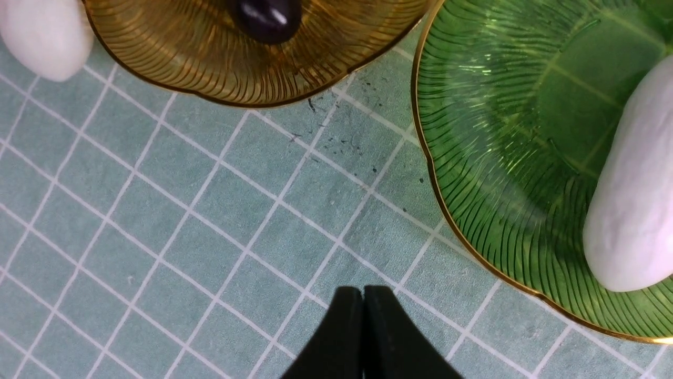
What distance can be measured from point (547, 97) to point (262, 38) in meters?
0.176

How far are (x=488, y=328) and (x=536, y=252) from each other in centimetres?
5.5

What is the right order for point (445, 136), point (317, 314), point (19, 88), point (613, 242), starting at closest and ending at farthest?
point (613, 242)
point (445, 136)
point (317, 314)
point (19, 88)

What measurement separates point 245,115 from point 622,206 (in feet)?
0.734

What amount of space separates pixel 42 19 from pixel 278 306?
22.5 cm

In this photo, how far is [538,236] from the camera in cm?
27.8

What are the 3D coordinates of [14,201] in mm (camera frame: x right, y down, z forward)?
(-238, 2, 343)

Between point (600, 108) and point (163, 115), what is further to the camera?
point (163, 115)

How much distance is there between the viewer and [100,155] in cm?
33.0

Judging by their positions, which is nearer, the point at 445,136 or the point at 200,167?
the point at 445,136

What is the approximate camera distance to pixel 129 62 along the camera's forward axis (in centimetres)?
28.4

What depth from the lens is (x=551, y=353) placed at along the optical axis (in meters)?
0.286

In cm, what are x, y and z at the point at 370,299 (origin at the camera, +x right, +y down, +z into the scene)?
(0.5, 2.3, 10.7)

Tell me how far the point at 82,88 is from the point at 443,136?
0.248m

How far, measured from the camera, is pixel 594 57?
275 mm

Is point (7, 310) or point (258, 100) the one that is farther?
point (7, 310)

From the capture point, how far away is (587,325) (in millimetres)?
246

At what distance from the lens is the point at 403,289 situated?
29.7cm

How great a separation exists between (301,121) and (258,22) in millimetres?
63

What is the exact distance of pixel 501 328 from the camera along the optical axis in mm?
289

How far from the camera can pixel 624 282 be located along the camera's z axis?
9.81 inches

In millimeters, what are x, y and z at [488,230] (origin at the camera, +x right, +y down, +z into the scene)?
(81, 18, 272)

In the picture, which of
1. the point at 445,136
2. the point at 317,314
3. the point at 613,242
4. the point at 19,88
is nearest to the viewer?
the point at 613,242
